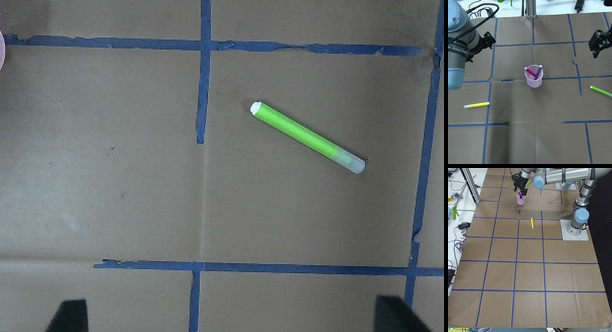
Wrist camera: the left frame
1. How far away from the viewer does the surface at <394, 150> sit in centimeters? Number only.
50.6
2. How far away from the viewer does the surface at <156, 199> sit in centimeters? Number only.
50.3
3. How far away from the viewer does the surface at <147, 247> sit in centimeters? Number only.
51.4
4. How far away from the viewer does the surface at <408, 46> sit in centimeters? Number only.
48.2
